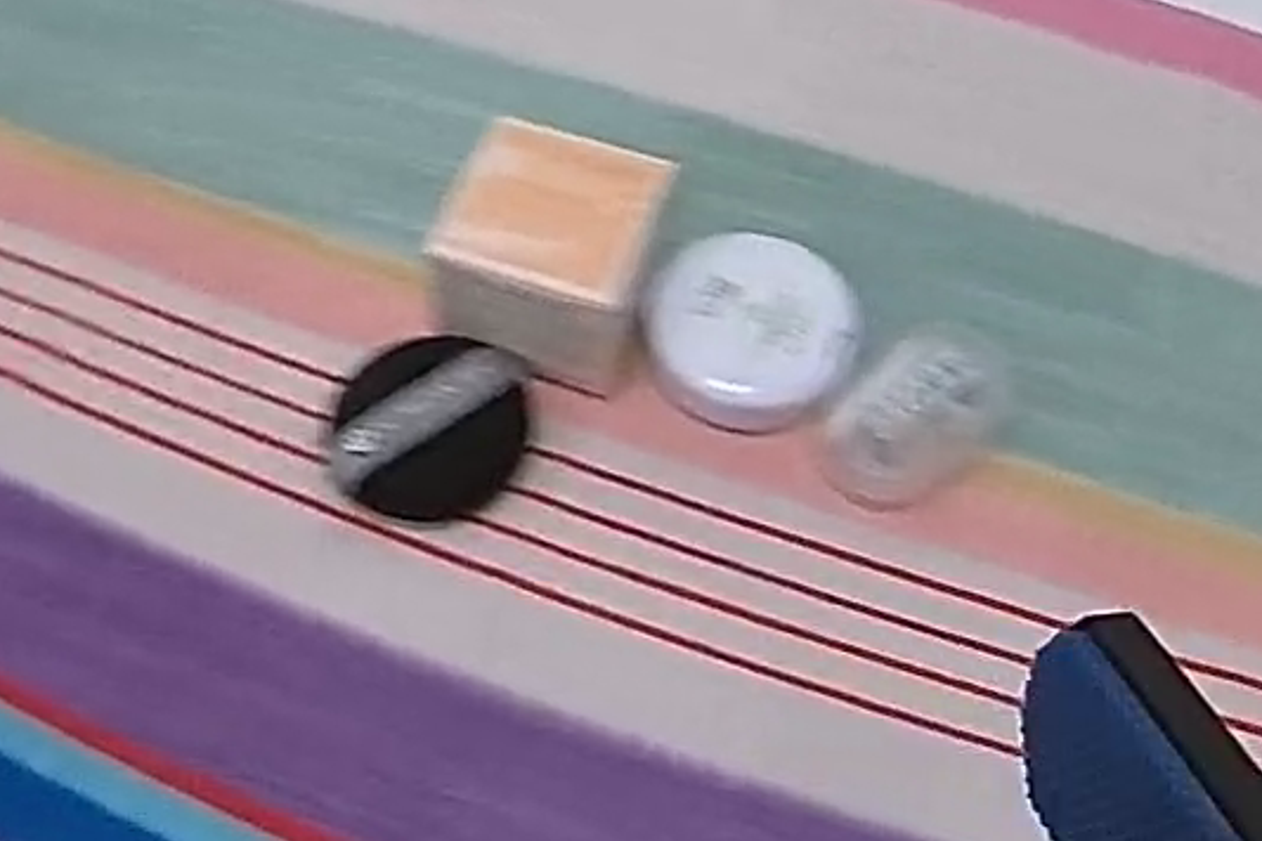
the cardboard box @ (x=542, y=244) span across: 5.5 centimeters
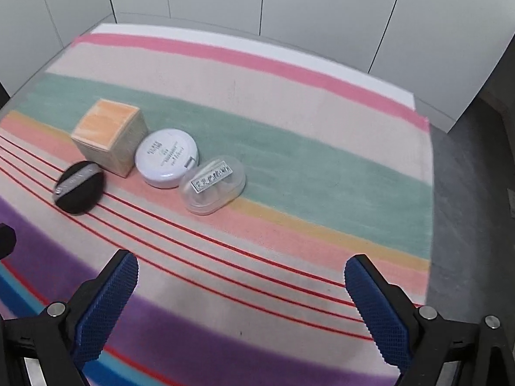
the white translucent lid @ (x=214, y=183) span across: 3.8 centimeters
